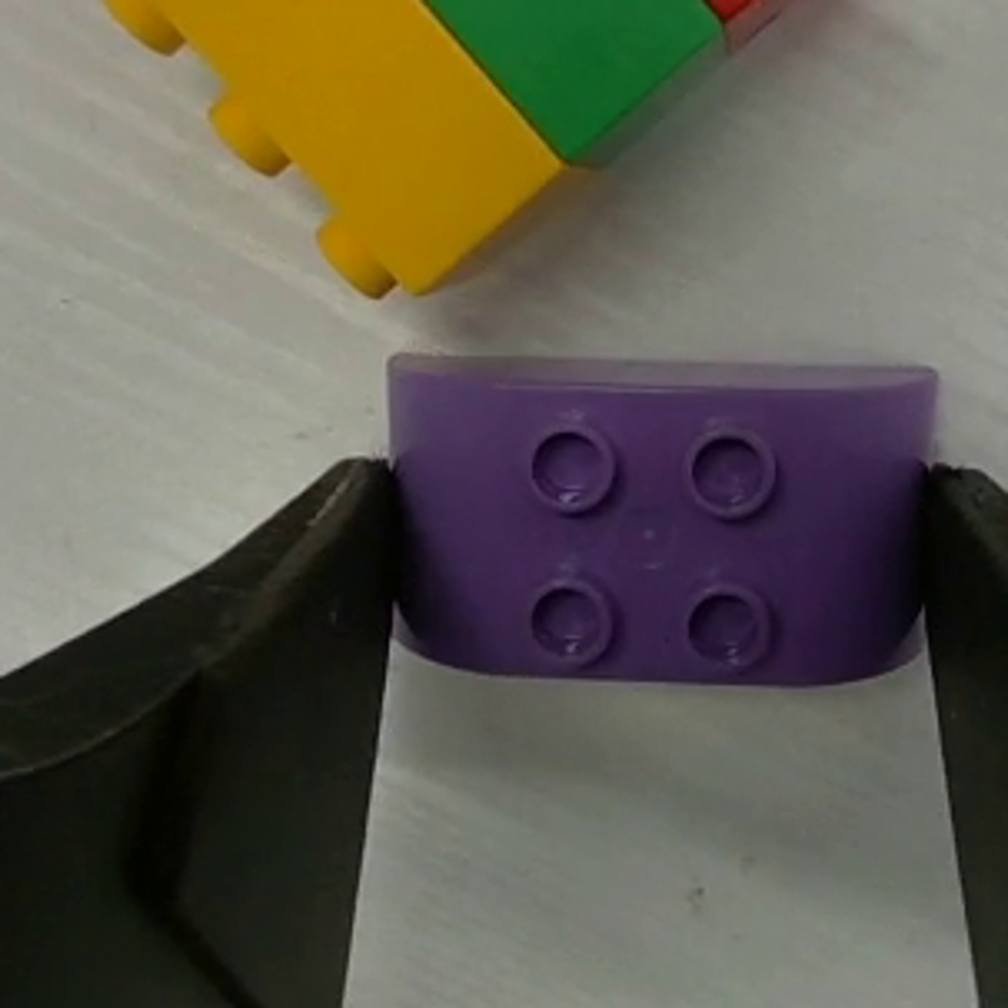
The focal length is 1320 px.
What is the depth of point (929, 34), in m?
0.15
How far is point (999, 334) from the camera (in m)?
0.15
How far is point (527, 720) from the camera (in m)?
0.16
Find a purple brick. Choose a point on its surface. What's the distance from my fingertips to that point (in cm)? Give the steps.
Where the fingertips would meet: at (660, 498), depth ~ 14.9 cm
Purple brick: at (617, 520), depth ~ 13.6 cm
Ahead = object depth - fingertip depth = 13.6 - 14.9 = -1.3 cm
Right of the fingertips ~ -0.5 cm
Down from the fingertips ~ 0.1 cm
Straight-line distance = sqrt(ahead**2 + right**2 + down**2) = sqrt((-1.3)**2 + (-0.5)**2 + 0.1**2) = 1.4 cm
